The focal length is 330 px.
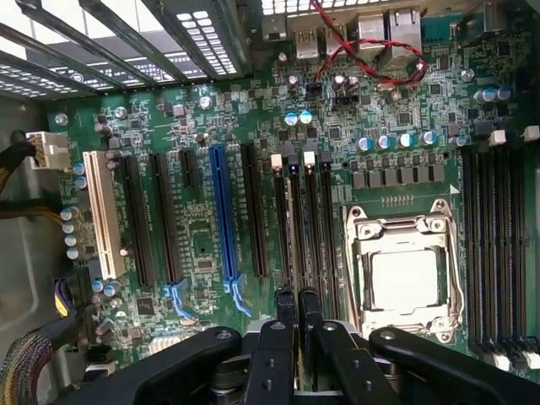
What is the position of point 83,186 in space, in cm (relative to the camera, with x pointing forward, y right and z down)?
(22.1, -12.4, -1.4)

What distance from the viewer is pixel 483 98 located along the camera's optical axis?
204 millimetres

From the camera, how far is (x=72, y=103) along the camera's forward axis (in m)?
0.223

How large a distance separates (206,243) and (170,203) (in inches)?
1.43

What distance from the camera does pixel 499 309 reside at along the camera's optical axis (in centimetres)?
22.4

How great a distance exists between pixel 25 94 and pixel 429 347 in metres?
0.248

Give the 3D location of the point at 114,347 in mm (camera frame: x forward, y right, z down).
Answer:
(242, -114, 104)

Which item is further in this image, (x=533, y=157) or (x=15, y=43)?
(x=533, y=157)

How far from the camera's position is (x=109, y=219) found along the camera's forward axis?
220mm

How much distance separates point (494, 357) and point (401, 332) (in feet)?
0.544

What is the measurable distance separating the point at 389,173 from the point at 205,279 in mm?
144

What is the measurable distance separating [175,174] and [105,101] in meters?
0.067

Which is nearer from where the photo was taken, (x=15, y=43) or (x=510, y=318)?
(x=15, y=43)

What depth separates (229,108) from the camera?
21.9cm

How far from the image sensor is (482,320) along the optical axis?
227mm

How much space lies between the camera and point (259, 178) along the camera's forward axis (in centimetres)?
22.1

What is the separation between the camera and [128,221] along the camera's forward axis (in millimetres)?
227

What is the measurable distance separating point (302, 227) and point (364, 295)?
6.3 cm

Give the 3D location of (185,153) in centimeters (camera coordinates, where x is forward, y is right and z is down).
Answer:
(21.4, -5.4, -3.4)

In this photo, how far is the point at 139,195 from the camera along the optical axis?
22.3cm

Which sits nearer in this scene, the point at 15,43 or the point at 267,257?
the point at 15,43

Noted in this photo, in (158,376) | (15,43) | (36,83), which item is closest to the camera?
(158,376)

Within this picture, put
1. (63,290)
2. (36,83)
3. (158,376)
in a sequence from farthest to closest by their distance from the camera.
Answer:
(63,290), (36,83), (158,376)
